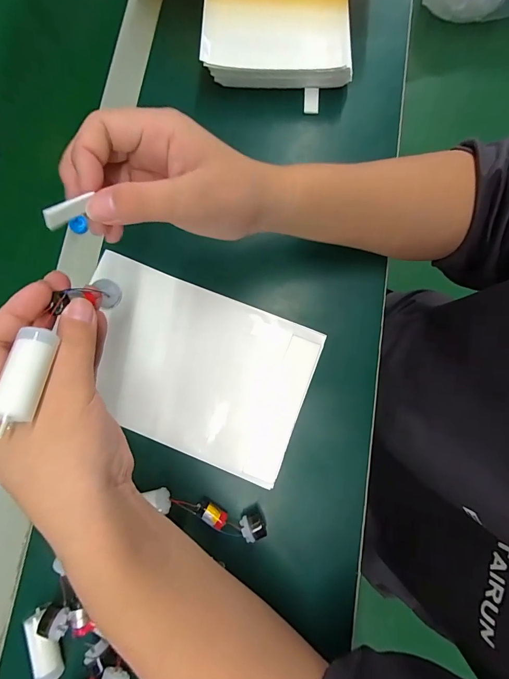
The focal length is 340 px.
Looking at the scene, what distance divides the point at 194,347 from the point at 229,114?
0.862 feet

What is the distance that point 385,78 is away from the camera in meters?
0.38

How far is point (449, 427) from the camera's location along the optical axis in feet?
0.91

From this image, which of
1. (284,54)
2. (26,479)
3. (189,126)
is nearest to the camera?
(26,479)

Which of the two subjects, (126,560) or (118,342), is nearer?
(126,560)

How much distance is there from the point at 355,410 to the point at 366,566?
0.23 metres

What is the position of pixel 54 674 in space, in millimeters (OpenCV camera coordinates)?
(-162, 270, 282)

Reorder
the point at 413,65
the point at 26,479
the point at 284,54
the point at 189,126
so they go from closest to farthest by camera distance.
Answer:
the point at 26,479 < the point at 189,126 < the point at 284,54 < the point at 413,65

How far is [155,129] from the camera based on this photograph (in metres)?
0.20

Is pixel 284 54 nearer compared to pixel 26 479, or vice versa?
pixel 26 479

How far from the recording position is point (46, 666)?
279 mm

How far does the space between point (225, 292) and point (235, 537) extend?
0.724ft

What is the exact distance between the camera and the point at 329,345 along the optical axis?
33.4 centimetres

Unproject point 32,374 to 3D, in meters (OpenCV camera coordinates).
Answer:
(-0.115, 0.018, 0.175)

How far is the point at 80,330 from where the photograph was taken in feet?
0.66

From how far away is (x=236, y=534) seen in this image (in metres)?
0.30

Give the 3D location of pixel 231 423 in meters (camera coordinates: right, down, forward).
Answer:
(-0.022, 0.079, 0.325)

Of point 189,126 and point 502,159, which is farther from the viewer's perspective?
point 502,159

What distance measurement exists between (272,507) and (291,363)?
0.427 ft

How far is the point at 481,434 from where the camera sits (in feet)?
0.83

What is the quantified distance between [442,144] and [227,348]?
2.26 meters

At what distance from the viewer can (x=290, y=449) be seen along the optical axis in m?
0.32

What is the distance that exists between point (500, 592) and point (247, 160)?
12.17 inches
